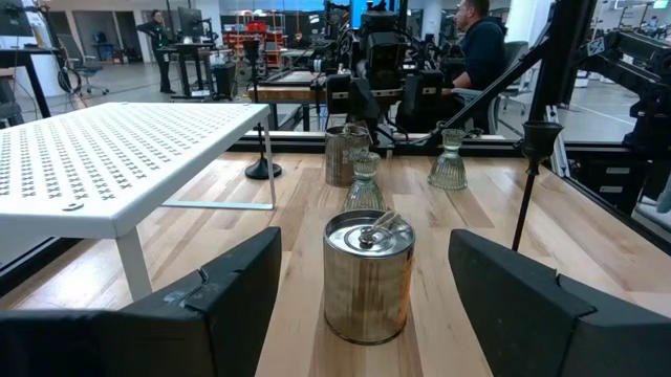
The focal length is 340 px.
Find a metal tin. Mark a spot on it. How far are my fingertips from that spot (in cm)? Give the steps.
Where the fingertips would meet: pixel (369, 250), depth ~ 11.0 cm
Metal tin: pixel (366, 274), depth ~ 26.1 cm
Ahead = object depth - fingertip depth = 26.1 - 11.0 = 15.1 cm
Right of the fingertips ~ 1.2 cm
Down from the fingertips ~ 4.5 cm
Distance = sqrt(ahead**2 + right**2 + down**2) = sqrt(15.1**2 + 1.2**2 + 4.5**2) = 15.8 cm
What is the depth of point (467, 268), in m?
0.095
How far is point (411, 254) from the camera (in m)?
0.277
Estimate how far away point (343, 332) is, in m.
0.289
